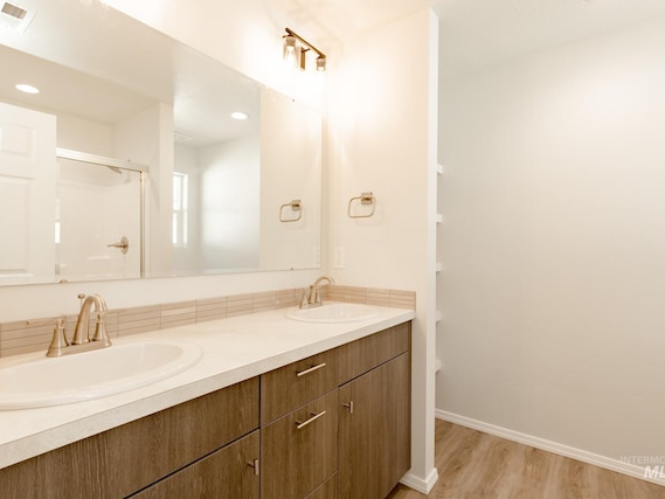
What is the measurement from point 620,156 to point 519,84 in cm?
74

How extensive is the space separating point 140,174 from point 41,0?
0.59 metres

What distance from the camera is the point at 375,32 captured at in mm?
2023

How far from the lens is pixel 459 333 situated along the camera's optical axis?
2510 mm

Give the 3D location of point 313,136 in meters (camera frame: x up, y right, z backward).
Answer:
(0.68, -0.11, -2.14)

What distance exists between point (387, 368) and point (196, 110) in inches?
56.7

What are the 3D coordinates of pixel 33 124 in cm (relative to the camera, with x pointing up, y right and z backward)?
(38, -92, -110)

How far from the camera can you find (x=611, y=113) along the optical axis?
2.01m

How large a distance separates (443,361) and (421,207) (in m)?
1.32

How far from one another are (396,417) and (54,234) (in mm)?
1578

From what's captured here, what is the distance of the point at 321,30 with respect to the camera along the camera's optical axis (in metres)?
2.08

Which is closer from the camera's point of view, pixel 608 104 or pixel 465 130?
pixel 608 104

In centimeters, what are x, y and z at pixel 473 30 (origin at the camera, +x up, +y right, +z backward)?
(124, 80, -203)

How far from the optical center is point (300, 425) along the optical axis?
1.17m

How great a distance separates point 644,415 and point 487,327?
88cm

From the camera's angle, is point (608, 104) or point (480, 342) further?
point (480, 342)

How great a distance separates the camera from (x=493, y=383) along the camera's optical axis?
2.37 m

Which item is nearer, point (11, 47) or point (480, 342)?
point (11, 47)

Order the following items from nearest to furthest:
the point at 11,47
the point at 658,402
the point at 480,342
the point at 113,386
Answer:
the point at 113,386, the point at 11,47, the point at 658,402, the point at 480,342

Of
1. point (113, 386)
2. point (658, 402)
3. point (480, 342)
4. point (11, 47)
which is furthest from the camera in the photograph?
point (480, 342)

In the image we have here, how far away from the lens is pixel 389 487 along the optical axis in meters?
1.65

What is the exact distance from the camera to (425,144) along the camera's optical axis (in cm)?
183

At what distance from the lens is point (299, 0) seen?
72.0 inches
